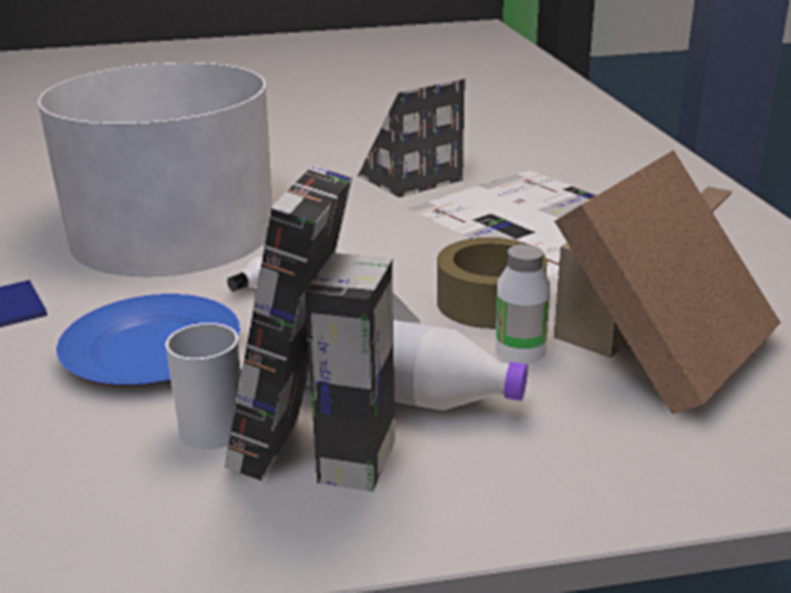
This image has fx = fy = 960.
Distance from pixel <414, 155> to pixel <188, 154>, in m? 0.333
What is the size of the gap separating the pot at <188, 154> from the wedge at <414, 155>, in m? 0.157
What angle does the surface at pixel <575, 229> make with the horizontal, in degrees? 90
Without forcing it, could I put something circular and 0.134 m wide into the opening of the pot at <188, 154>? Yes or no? yes
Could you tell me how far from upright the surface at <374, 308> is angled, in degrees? 0
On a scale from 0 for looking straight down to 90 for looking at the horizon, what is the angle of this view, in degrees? 62
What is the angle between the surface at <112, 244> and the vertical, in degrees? 2
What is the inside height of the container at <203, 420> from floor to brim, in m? 0.079
